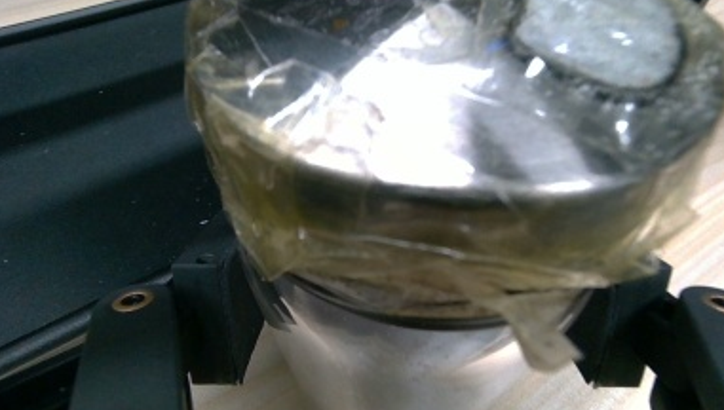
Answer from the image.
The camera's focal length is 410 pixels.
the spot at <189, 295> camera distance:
0.073 m
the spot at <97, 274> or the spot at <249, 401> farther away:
The spot at <97, 274>
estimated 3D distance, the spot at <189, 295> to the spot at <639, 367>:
0.084 m
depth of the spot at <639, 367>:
0.077 m
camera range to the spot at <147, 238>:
0.178 m
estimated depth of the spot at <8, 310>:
0.155 m
